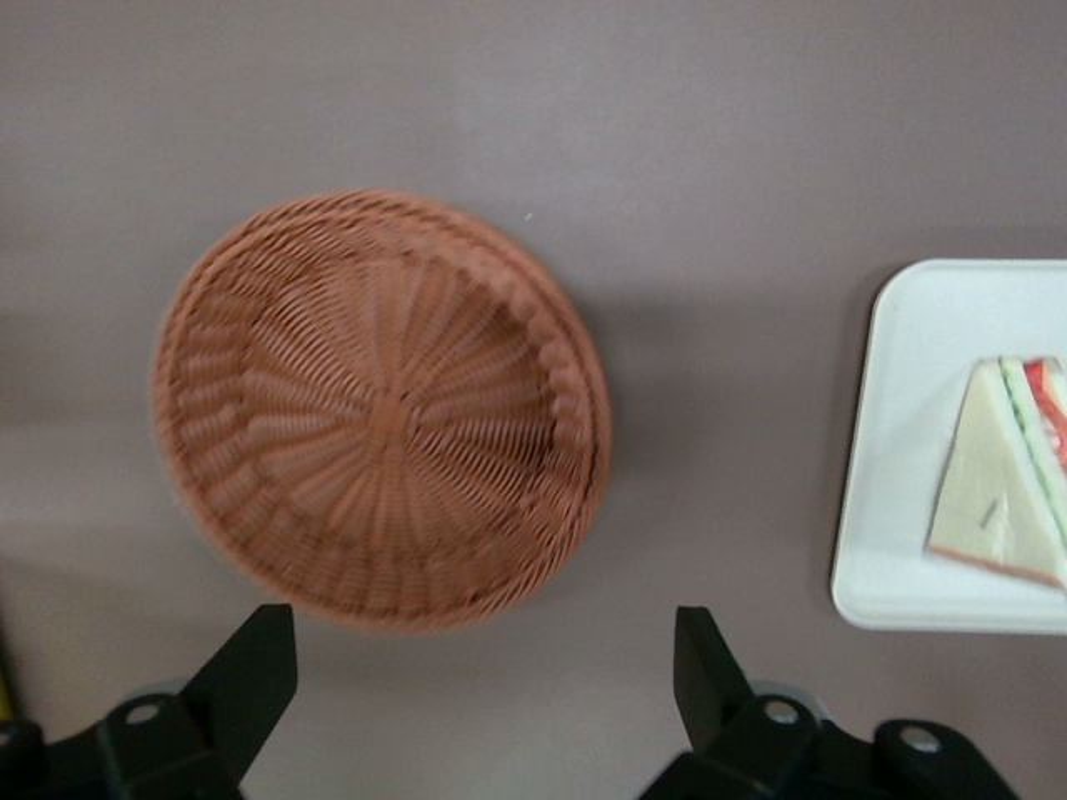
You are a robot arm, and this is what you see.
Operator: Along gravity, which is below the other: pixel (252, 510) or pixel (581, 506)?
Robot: Pixel (252, 510).
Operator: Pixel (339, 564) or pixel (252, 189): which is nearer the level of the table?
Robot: Pixel (252, 189).
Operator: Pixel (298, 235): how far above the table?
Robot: 3.9 centimetres.
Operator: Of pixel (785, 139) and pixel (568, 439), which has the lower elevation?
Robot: Pixel (785, 139).
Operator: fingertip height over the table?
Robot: 29.0 centimetres.
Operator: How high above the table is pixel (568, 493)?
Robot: 4.1 centimetres.
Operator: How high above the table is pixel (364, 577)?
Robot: 2.7 centimetres.
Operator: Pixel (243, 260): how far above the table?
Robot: 4.3 centimetres.
